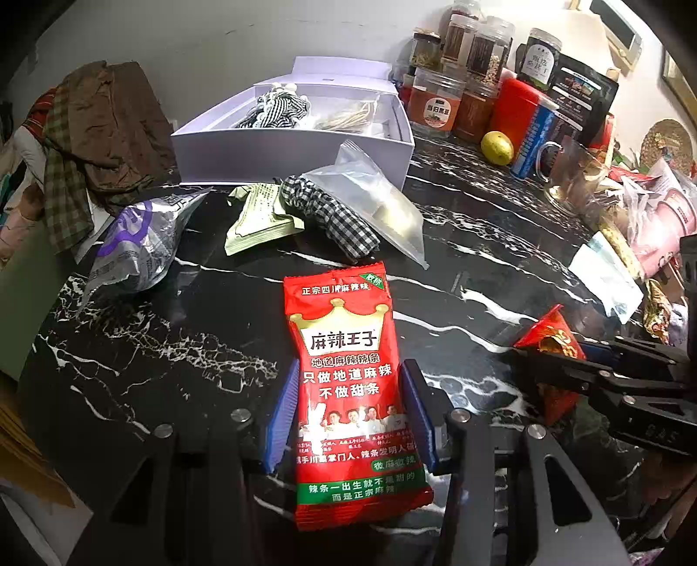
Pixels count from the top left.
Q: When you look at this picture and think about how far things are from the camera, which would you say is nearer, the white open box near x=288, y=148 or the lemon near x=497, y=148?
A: white open box
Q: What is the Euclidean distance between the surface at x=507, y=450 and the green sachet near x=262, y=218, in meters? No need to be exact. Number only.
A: 0.18
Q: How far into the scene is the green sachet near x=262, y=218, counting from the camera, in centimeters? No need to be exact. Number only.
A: 17
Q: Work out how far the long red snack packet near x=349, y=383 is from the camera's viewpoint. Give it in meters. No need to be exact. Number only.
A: 0.11
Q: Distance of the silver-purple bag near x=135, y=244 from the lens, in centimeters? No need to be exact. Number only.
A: 12
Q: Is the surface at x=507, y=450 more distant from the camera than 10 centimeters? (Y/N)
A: N
